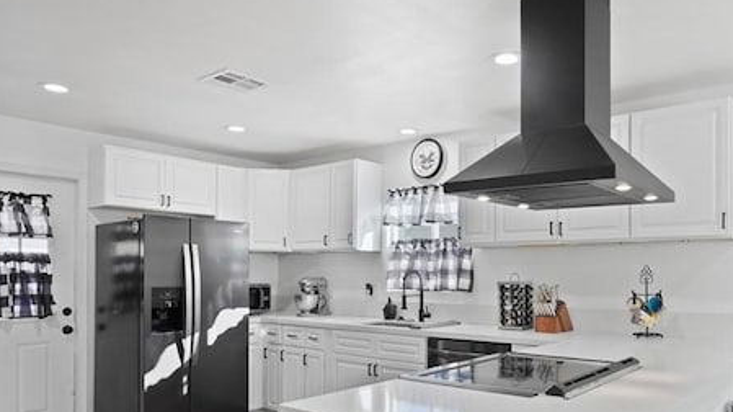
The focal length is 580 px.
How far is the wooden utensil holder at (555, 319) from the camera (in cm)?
380.9
